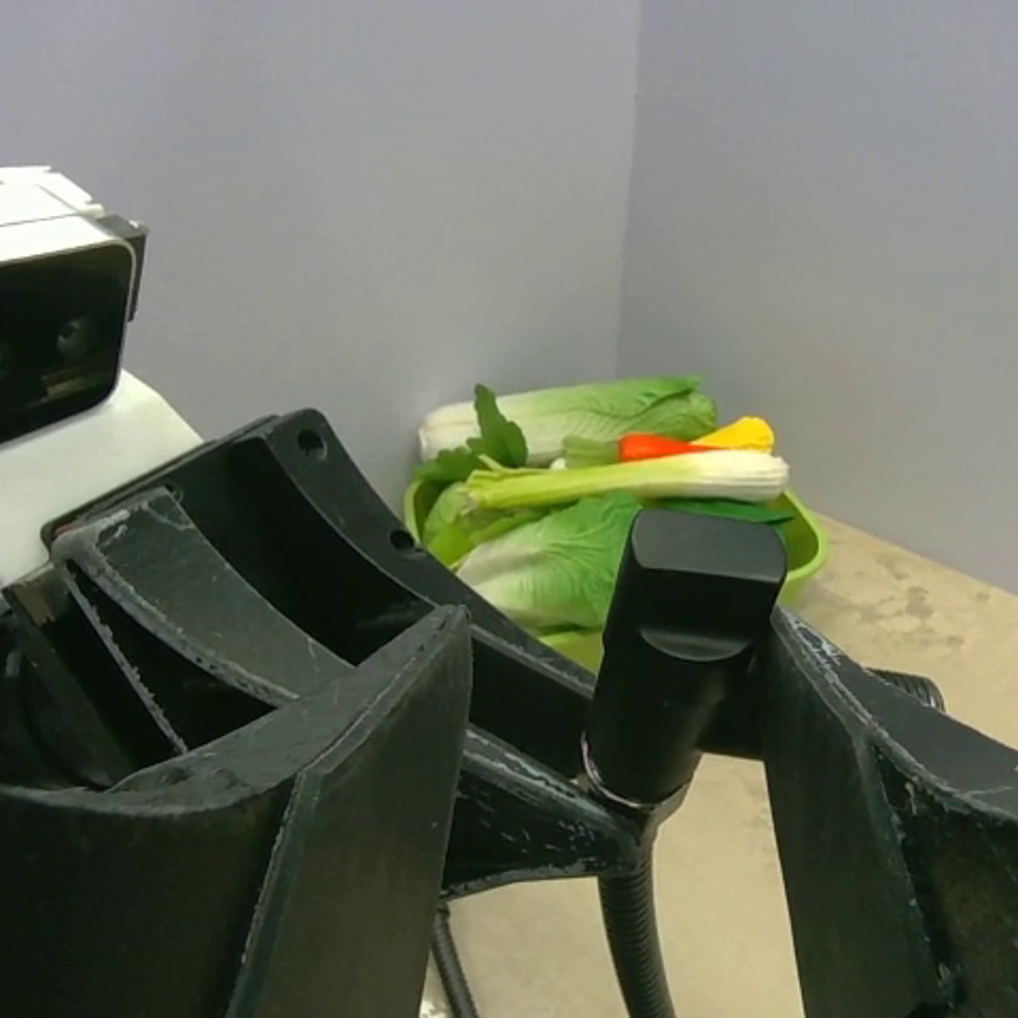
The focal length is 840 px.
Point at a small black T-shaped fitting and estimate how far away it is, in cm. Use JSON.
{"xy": [698, 582], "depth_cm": 12.6}
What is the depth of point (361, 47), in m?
0.600
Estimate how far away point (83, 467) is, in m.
0.174
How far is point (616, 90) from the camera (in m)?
0.826
